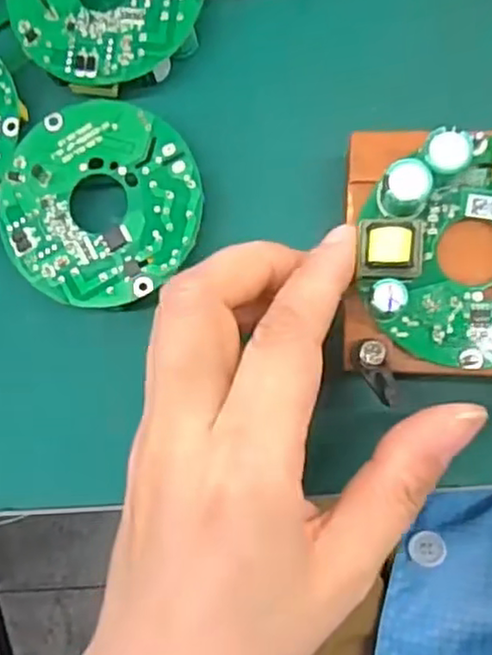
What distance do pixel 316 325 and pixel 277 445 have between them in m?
0.033

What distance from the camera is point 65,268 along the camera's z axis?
212 mm

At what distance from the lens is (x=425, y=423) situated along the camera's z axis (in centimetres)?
17.4

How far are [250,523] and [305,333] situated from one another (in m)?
0.049

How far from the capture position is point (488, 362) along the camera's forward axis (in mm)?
192

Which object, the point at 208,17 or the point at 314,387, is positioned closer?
the point at 314,387

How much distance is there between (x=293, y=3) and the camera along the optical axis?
0.748ft

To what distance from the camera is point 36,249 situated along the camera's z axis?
21.3 centimetres

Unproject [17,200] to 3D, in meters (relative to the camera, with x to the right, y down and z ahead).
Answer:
(-0.074, -0.040, 0.215)

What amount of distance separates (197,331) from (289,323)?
0.023 meters

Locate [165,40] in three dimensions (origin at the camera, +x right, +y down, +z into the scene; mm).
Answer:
(-26, -91, 216)

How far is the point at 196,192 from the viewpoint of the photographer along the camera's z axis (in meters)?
0.212

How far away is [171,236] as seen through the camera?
0.211m

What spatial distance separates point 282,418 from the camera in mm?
162

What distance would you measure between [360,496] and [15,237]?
133 millimetres

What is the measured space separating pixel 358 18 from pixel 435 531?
0.266 m

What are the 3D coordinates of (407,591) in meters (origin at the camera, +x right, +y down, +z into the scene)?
(0.086, 0.143, 0.358)

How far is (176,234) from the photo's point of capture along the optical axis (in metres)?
0.211

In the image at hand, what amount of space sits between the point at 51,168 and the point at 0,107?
2.8 cm
